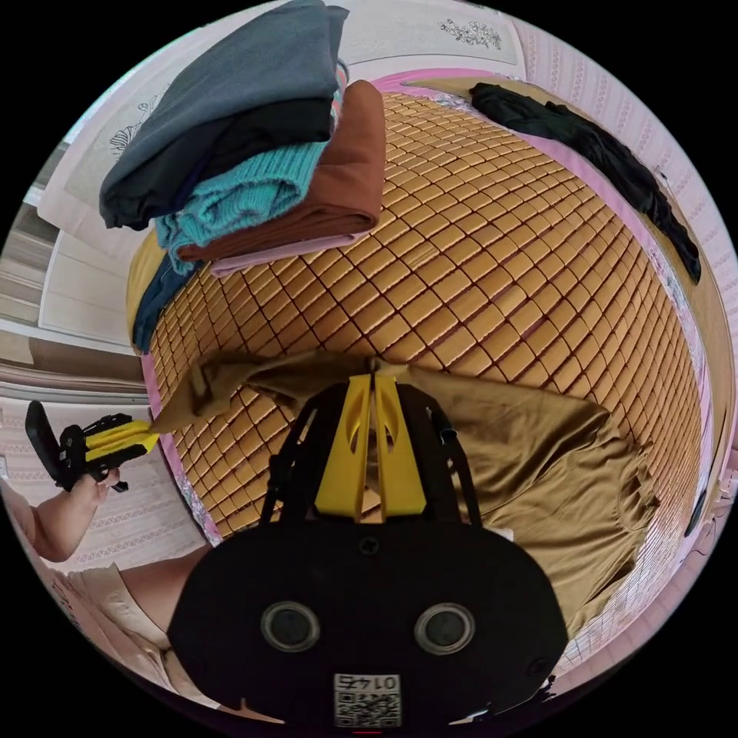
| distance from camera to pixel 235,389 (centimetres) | 25 |
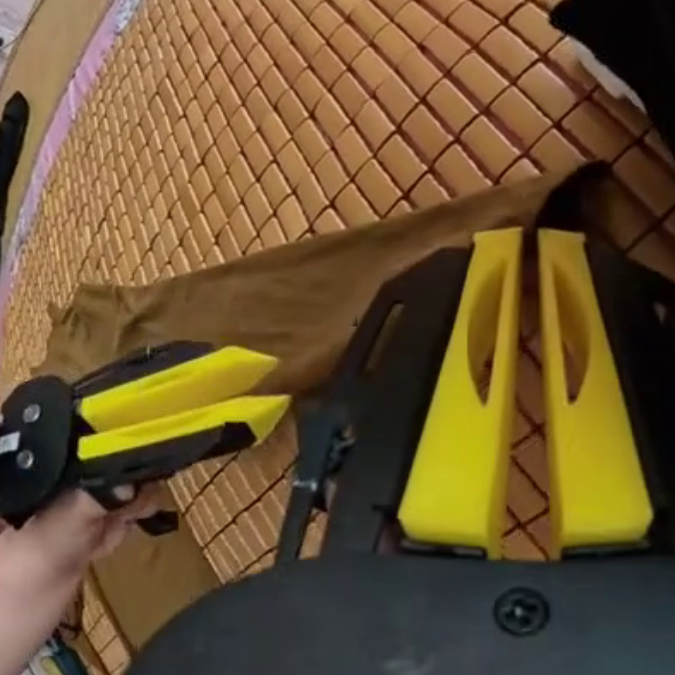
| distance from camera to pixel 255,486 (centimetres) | 40 |
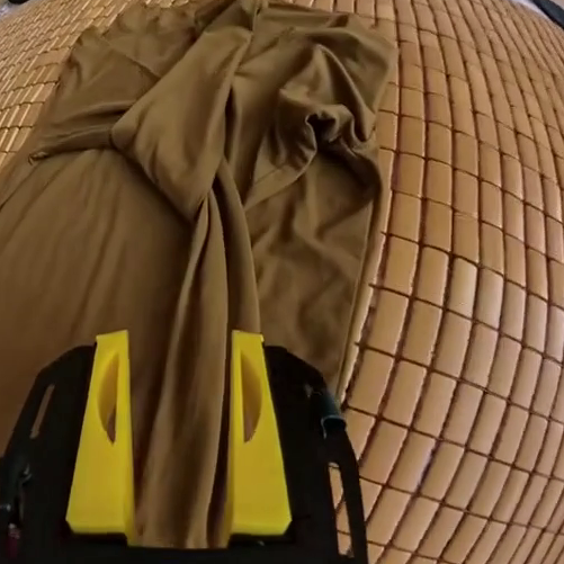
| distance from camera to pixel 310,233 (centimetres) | 23 |
